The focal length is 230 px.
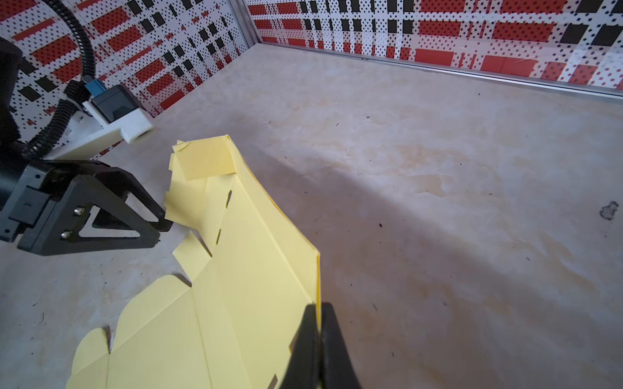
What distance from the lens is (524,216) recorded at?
21.0cm

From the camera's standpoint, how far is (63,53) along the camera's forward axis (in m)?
0.452

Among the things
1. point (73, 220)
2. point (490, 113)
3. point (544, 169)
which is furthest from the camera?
point (490, 113)

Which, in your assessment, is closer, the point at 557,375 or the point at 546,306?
the point at 557,375

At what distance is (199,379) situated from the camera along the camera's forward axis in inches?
7.86

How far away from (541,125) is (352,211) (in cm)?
24.1

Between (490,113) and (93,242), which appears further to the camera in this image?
(490,113)

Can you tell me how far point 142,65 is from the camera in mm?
543

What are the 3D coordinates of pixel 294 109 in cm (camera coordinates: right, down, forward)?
(-3.0, -14.6, 41.1)

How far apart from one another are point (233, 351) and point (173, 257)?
0.530 feet

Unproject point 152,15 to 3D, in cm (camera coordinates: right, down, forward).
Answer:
(-36.7, -38.8, 52.1)

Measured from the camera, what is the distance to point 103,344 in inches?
9.88

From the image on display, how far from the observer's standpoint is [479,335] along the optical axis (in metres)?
0.174

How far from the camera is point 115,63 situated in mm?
509

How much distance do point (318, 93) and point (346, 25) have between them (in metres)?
0.189

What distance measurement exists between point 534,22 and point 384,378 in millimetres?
449

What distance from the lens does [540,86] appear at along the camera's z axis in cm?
29.2

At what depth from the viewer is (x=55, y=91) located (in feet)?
1.528

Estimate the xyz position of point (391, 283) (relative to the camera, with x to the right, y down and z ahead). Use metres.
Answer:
(0.075, 0.077, 0.210)

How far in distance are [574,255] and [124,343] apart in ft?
1.421

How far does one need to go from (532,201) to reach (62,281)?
23.11 inches

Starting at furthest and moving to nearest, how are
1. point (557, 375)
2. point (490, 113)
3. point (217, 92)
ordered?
point (217, 92) > point (490, 113) > point (557, 375)

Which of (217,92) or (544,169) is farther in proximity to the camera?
(217,92)
